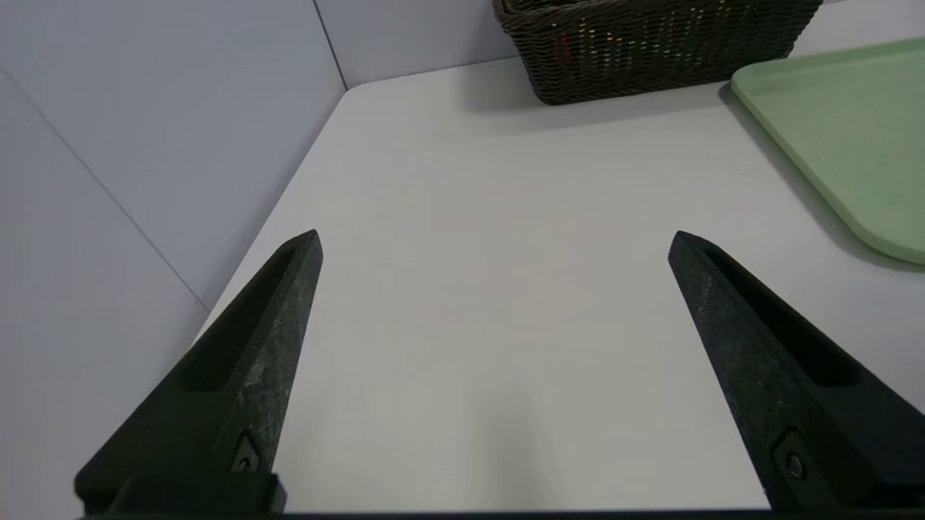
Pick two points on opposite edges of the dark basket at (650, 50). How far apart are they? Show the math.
Real size: about 24.9 cm
Edge pixels: (518, 53), (789, 53)
Apparent size = 789 - 518 = 271 px
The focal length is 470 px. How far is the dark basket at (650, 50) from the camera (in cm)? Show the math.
Depth = focal length * real size / apparent size = 470 * 24.9 / 271 = 43.2 cm
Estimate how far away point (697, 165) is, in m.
0.35
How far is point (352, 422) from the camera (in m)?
0.25
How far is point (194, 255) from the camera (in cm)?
35.5
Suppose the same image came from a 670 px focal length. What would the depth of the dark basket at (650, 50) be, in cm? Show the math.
Depth = focal length * real size / apparent size = 670 * 24.9 / 271 = 61.6 cm
